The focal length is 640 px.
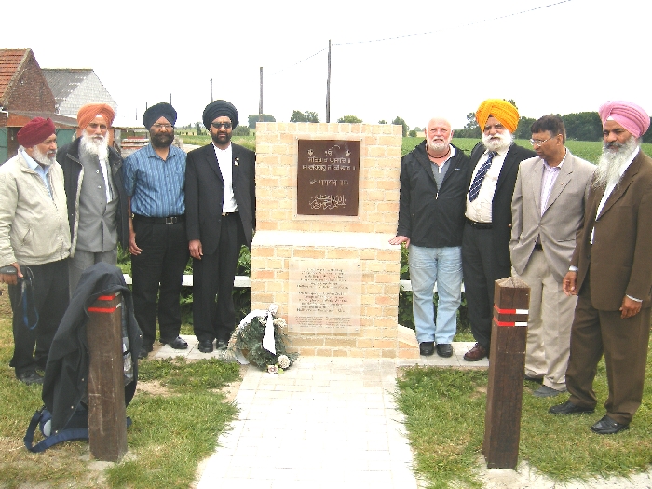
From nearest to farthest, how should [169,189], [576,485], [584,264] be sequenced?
[576,485], [584,264], [169,189]

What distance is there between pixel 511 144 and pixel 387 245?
1.34 m

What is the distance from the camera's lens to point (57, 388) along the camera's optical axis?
3.77 meters

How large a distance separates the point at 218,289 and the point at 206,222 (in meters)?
0.70

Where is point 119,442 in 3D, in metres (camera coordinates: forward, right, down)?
(3.76, -1.21, 1.16)

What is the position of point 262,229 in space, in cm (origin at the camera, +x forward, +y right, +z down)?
(575, -57, -13)

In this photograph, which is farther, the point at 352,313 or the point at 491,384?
the point at 352,313

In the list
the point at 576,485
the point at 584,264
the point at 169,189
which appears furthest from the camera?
the point at 169,189

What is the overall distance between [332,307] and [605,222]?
2428 millimetres

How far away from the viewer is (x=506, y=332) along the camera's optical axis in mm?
3664

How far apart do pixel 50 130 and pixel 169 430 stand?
7.82 ft

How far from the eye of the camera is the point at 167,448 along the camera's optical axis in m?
3.90

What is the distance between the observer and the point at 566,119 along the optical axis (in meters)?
35.1

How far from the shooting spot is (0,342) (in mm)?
5879

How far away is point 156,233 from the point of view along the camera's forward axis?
5.46 meters

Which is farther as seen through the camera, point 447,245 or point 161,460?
point 447,245

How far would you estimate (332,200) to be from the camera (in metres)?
5.65

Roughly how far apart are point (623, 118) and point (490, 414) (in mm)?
2025

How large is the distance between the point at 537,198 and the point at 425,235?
3.41ft

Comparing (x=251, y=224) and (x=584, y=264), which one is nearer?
(x=584, y=264)

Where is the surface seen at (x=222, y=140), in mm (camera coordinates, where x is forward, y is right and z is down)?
(5598, -905, -909)

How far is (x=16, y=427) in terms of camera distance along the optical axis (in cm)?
414

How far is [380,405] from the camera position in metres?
4.71
